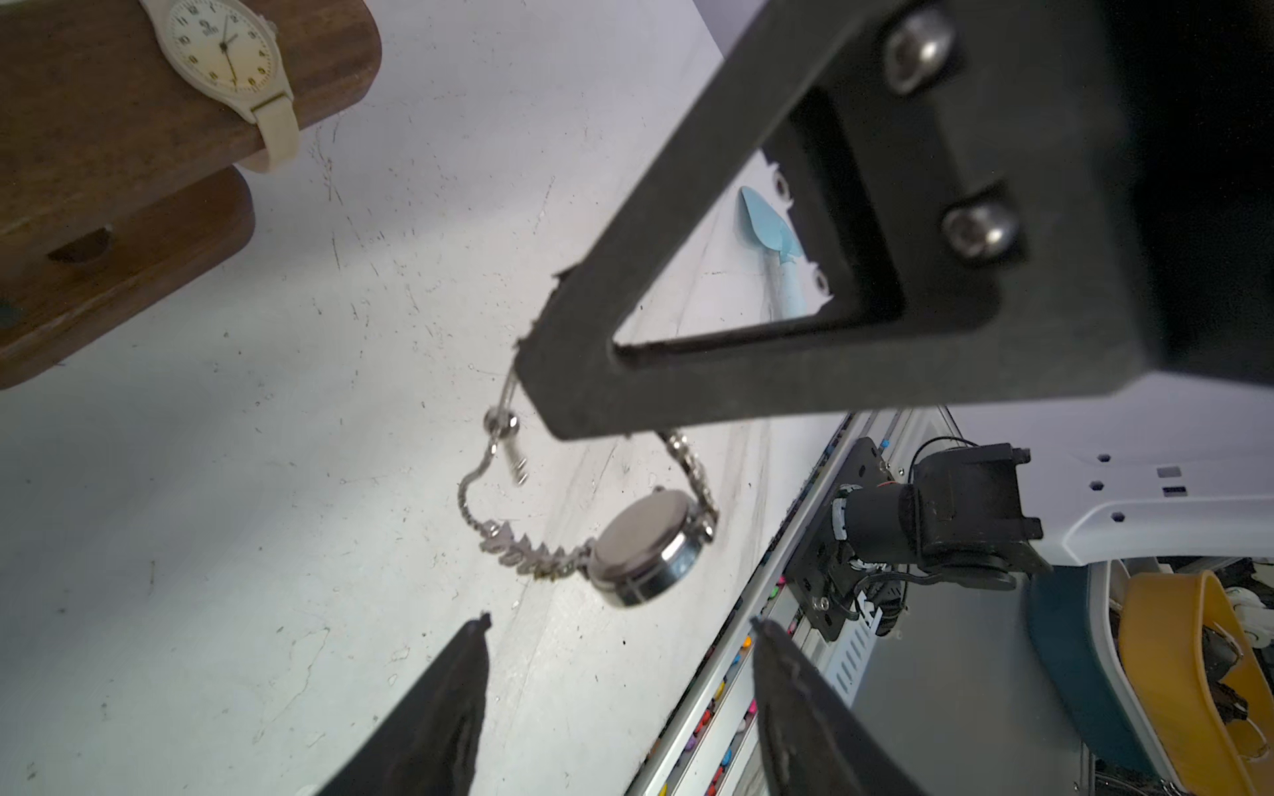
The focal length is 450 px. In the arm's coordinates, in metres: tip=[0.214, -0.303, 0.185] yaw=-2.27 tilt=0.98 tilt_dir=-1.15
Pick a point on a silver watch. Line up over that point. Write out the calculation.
Silver watch: pixel (644, 551)
Spot straight below the gripper: (446, 609)
Offset right in the picture ~ -0.006 m (as if seen from straight overhead; perspective puts the point's pixel right of the landing spot)
Offset up in the picture ~ 0.017 m
Picture right, in the arm's axes = (cos(yaw), sin(yaw)) = (cos(-2.27), sin(-2.27)) = (-0.644, -0.765)
Picture up, in the arm's axes = (-sin(yaw), cos(yaw)) = (0.765, -0.644)
Move = offset right * picture right + offset up * picture up = -0.006 * (-0.644, -0.765) + 0.017 * (0.765, -0.644) = (0.017, -0.006) m
Goal = tip + move = (0.214, -0.303) + (0.017, -0.006) = (0.231, -0.309) m
Distance to move = sqrt(0.017**2 + (-0.006)**2) = 0.018 m
Lined up to begin with (within 0.02 m)? 0.018 < 0.02, so yes
